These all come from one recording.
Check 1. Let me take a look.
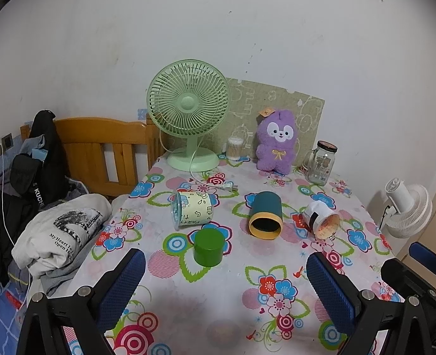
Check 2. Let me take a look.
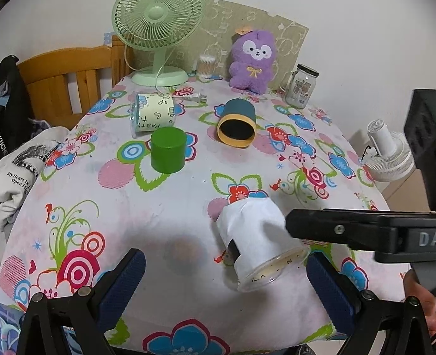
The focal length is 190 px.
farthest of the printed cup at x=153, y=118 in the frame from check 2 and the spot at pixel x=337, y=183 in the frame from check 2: The spot at pixel x=337, y=183 in the frame from check 2.
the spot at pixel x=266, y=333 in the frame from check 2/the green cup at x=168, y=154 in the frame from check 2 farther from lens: The green cup at x=168, y=154 in the frame from check 2.
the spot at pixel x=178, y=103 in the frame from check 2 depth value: 42.4 centimeters.
